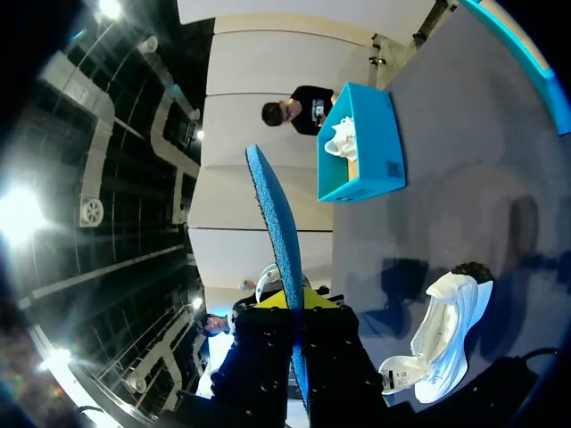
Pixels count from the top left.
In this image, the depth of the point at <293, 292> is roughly 0.086 m.
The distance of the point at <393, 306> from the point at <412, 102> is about 0.545 m.
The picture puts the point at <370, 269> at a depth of 0.584 m.
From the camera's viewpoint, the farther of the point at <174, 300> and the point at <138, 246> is the point at <174, 300>.
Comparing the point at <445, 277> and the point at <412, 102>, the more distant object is the point at <412, 102>.
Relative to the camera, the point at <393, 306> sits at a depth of 0.434 m.
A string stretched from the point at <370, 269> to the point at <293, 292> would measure 0.572 m.
